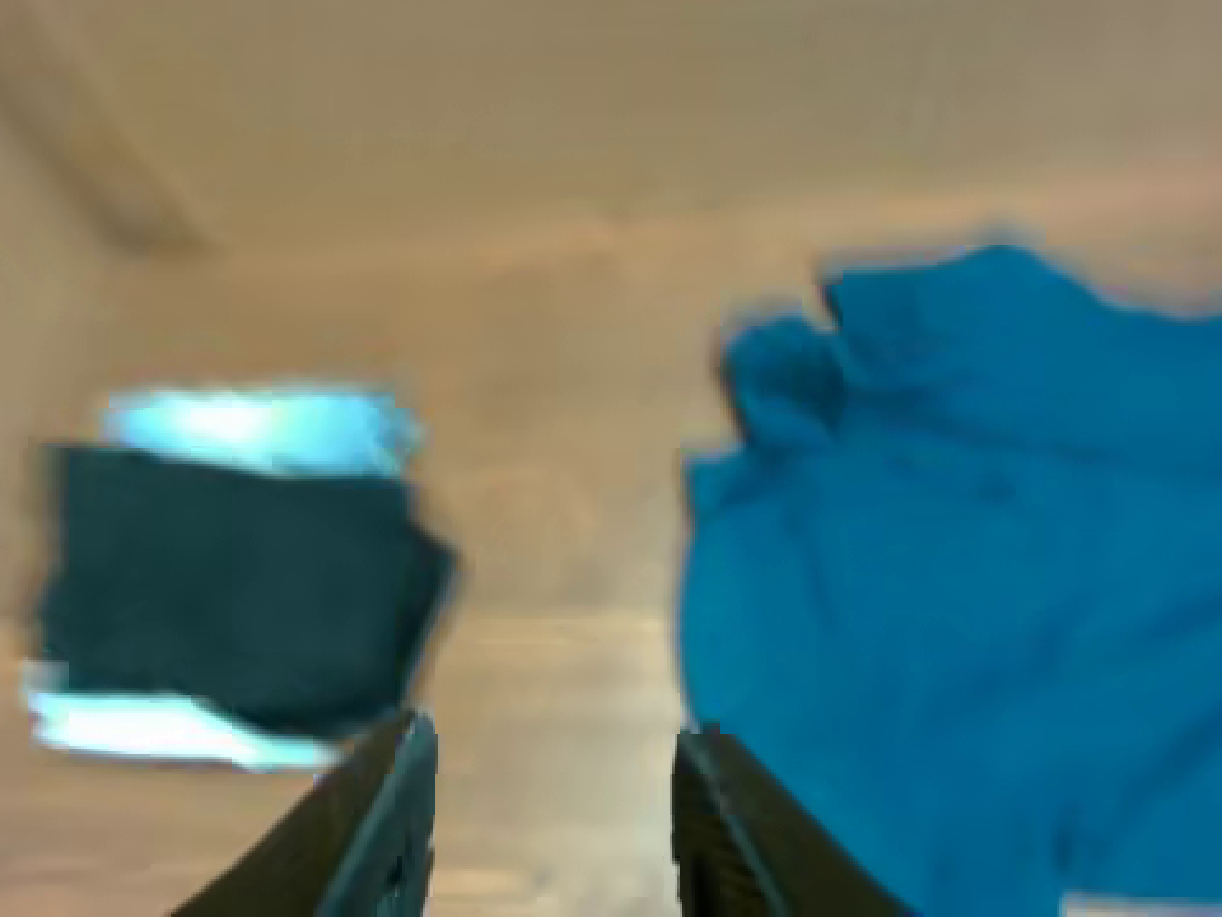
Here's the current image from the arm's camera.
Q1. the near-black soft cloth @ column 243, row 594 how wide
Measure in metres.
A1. 0.153 metres.

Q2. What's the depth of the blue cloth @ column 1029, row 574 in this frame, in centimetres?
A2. 53.1 centimetres.

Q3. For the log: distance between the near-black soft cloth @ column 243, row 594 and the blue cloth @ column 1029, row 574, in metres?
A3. 0.509 metres.

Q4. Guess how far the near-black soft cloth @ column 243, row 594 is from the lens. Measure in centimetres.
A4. 53.5 centimetres.

